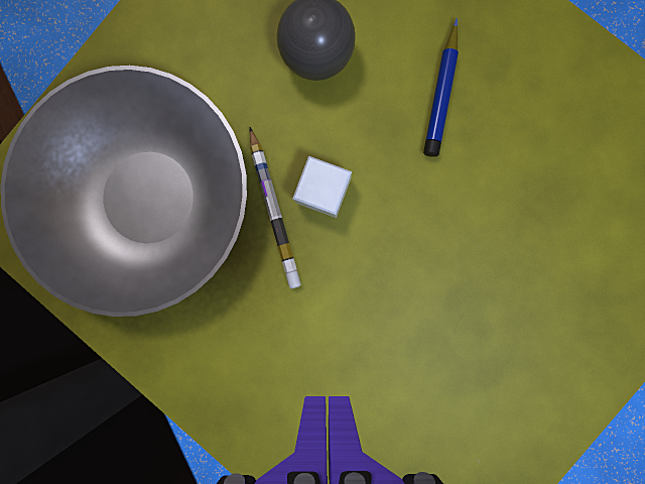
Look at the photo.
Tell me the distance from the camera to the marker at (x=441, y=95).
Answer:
324 mm
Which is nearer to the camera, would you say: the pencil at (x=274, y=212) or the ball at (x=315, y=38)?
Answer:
the ball
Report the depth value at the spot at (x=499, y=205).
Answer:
331 mm
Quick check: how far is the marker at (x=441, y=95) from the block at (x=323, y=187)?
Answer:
116 mm
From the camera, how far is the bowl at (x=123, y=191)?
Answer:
341 mm
